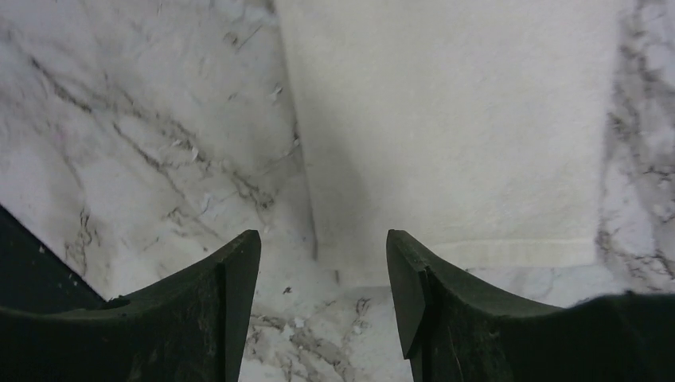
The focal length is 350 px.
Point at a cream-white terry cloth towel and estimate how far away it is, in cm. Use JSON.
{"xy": [450, 91], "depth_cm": 17.2}
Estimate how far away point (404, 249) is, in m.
0.12
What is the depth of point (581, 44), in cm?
16.8
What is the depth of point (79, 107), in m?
0.16
